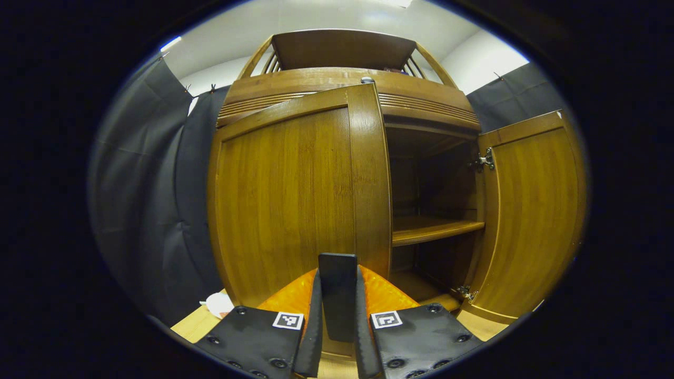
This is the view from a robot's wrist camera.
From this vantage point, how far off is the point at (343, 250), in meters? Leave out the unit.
0.160
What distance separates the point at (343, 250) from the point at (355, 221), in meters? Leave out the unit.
0.037
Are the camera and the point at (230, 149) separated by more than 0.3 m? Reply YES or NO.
NO
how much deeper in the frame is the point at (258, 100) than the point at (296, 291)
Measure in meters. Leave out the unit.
0.150
